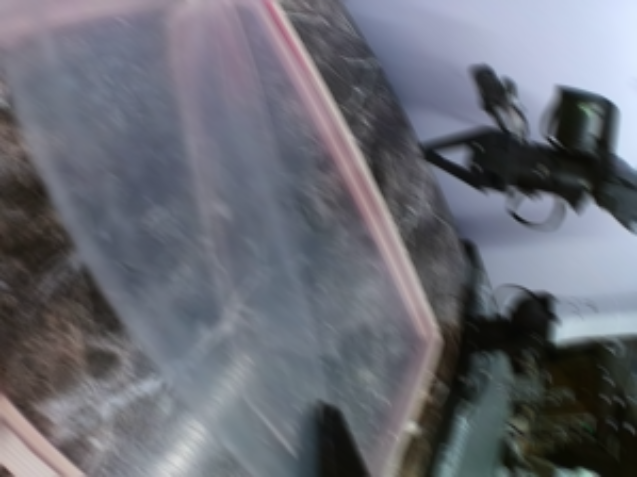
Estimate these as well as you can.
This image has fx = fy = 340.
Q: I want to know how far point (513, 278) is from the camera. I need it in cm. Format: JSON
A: {"result_cm": 66.8}
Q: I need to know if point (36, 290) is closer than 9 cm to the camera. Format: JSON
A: {"result": false}
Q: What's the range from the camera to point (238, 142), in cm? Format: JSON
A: {"result_cm": 22.3}
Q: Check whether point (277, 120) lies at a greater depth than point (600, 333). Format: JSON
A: {"result": false}
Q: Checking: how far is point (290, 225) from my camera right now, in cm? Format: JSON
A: {"result_cm": 24.8}
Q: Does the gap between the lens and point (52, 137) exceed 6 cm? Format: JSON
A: {"result": true}
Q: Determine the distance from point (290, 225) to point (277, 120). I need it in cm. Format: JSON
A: {"result_cm": 8.7}
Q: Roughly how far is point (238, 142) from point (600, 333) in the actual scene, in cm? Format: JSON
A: {"result_cm": 53.5}
